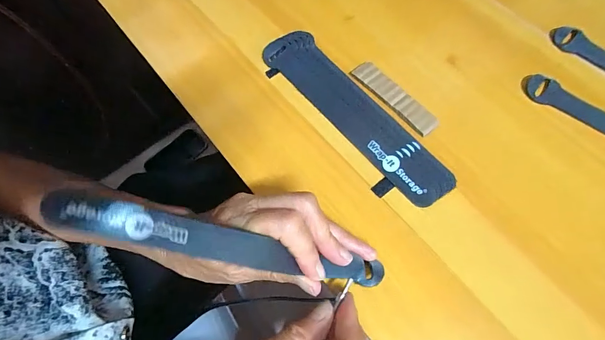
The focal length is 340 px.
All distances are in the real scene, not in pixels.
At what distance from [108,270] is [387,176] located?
266mm

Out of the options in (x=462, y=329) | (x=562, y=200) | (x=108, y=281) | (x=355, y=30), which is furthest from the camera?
(x=355, y=30)

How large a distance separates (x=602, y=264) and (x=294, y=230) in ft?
0.78

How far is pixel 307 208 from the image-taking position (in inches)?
8.30

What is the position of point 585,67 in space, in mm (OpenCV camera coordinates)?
(252, -91, 302)

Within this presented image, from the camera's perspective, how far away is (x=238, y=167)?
28.2 centimetres

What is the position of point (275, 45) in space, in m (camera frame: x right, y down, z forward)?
(-0.026, -0.120, 0.325)

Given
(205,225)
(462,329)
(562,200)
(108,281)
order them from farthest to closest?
(108,281), (562,200), (462,329), (205,225)

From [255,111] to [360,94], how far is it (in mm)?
94

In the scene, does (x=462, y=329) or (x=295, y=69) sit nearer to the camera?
(x=462, y=329)

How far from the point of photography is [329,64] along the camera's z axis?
0.31m

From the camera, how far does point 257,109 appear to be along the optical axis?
30.2cm

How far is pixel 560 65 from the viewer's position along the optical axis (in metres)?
0.30

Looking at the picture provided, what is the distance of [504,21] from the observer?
1.083 ft

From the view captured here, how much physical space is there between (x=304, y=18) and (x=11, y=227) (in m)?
0.30

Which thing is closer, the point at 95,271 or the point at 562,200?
the point at 562,200

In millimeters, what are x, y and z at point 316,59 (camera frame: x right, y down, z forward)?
(13, -103, 317)

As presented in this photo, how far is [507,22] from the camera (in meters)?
0.33

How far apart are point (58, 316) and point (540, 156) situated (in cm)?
39.4

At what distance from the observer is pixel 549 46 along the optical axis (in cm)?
31.0

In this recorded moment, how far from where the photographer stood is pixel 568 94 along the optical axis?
0.957 feet

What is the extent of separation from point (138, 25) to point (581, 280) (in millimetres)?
453

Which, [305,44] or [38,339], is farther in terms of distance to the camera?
[305,44]
